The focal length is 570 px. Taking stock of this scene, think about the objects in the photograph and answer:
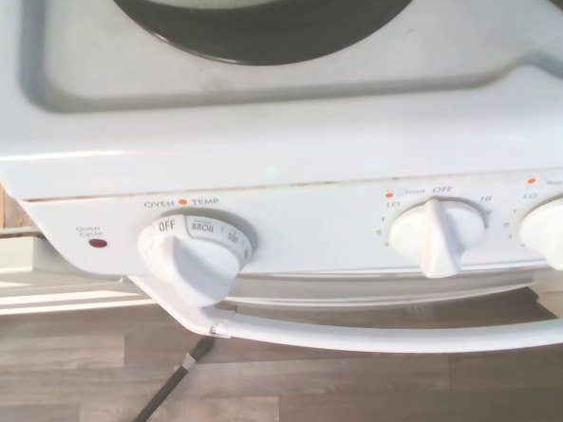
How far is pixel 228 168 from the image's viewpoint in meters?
0.271

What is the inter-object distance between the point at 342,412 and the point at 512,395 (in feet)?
1.117

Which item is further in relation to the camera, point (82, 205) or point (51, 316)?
point (51, 316)

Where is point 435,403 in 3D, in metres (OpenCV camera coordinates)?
(0.307, 0.385, 1.134)

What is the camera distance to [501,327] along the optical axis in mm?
389

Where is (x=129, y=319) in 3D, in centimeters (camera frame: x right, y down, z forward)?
(-31.5, 22.5, 119.5)

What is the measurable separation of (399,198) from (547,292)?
0.893 metres

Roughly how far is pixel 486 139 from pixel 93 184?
187 mm

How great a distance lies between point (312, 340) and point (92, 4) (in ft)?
0.803

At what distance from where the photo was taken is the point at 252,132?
0.259 m

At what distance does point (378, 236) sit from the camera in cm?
32.0

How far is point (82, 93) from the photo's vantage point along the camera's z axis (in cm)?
27.1

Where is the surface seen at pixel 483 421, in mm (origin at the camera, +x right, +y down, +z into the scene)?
(401, 418, 1127)

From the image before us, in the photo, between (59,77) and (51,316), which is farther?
(51,316)

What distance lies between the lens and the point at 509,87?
25.7 cm

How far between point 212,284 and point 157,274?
3.1 centimetres

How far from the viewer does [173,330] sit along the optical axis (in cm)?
118.7

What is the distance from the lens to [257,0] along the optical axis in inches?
10.22

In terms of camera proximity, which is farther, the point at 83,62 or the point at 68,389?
the point at 68,389

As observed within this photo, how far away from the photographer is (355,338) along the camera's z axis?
1.272 feet

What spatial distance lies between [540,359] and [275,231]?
1.020m
